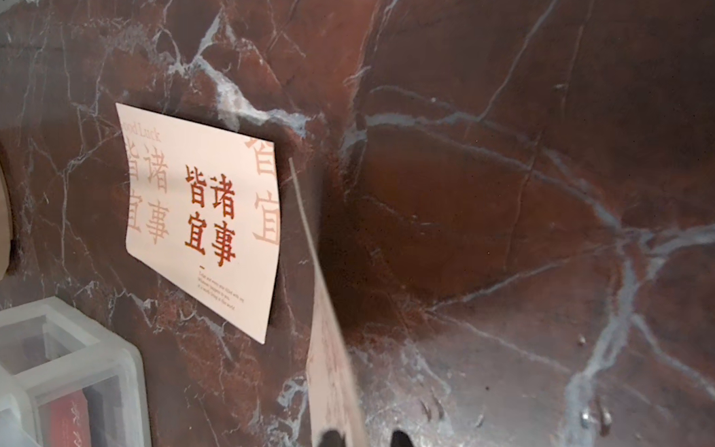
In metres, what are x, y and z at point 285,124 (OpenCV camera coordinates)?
(-0.032, -0.041, 0.201)

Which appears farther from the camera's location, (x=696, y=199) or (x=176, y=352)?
(x=176, y=352)

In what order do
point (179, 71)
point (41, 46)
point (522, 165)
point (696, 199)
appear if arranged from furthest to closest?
point (41, 46) > point (179, 71) > point (522, 165) > point (696, 199)

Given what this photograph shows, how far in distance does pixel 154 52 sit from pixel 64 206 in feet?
0.629

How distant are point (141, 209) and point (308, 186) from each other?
15.2 cm

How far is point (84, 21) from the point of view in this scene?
308mm

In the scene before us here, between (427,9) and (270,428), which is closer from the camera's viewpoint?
(427,9)

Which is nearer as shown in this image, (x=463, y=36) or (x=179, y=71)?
(x=463, y=36)

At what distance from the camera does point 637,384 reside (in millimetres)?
131

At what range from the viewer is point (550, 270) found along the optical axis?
0.140 m

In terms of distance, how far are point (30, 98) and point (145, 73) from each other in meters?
0.206

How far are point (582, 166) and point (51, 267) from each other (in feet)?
1.492

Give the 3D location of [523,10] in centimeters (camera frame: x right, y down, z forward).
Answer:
(4.9, -5.8, 13.0)

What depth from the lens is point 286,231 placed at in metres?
0.213

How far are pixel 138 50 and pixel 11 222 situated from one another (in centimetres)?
31.9

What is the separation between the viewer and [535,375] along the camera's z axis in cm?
14.8

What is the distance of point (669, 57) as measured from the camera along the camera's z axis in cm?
11.1

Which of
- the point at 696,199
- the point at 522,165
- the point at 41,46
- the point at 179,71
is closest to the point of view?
the point at 696,199

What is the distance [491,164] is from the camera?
0.477ft

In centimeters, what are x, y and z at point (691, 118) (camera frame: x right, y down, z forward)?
(8.3, -2.4, 11.1)

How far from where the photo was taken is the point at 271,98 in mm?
204

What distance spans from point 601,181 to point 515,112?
0.030 meters

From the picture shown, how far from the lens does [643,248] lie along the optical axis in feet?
0.405
